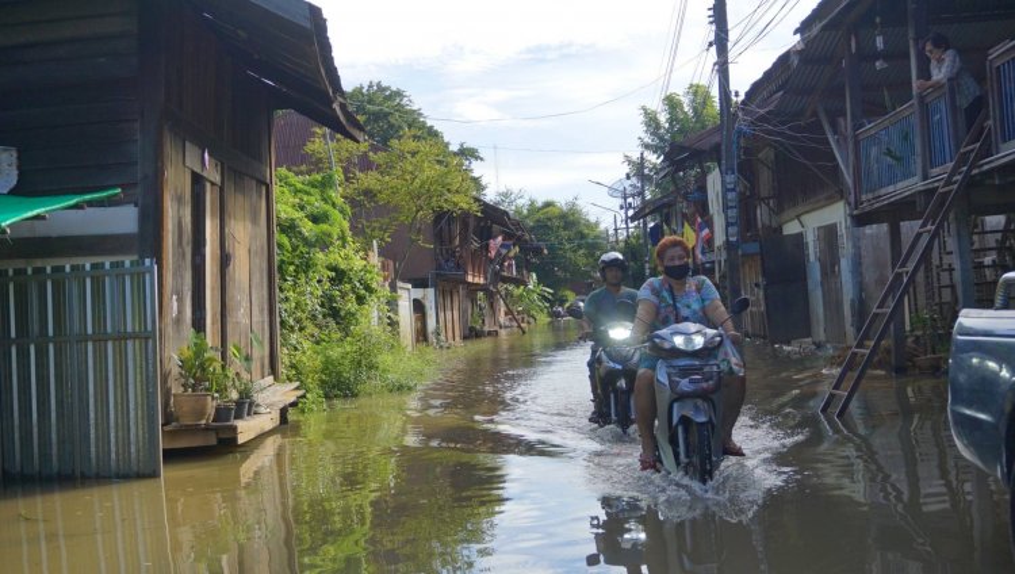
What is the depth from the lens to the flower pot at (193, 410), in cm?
842.2
